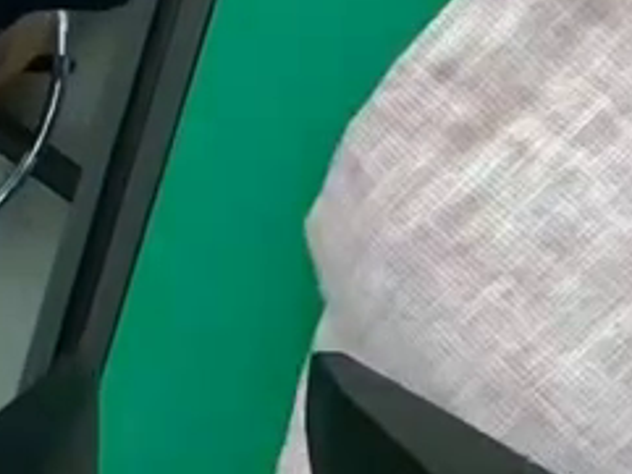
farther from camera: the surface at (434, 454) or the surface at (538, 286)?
surface at (538, 286)
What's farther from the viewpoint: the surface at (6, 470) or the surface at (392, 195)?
surface at (392, 195)
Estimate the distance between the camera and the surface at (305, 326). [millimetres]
193
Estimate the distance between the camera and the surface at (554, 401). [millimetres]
147
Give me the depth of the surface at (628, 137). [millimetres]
159
